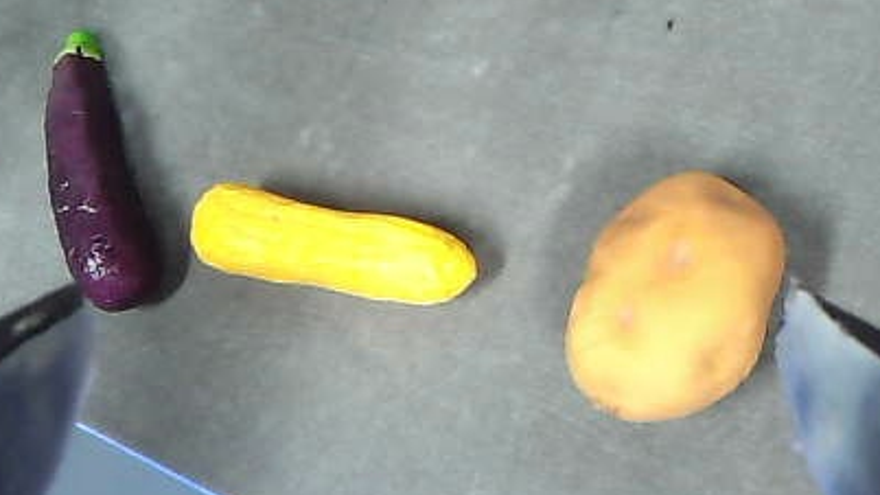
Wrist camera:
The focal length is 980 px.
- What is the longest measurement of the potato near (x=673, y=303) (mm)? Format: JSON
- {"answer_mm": 91}
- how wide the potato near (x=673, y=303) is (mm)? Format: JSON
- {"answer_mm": 62}
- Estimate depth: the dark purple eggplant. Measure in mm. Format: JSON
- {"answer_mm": 457}
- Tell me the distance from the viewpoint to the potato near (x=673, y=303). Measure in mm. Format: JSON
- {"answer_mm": 331}
